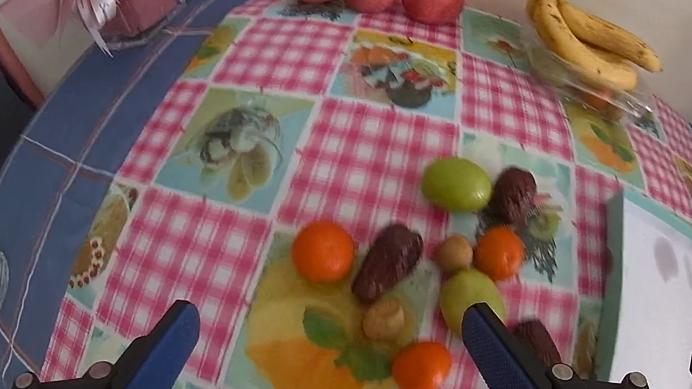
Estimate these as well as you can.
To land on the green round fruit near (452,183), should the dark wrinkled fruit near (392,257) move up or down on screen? Up
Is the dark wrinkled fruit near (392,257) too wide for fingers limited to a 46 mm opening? No
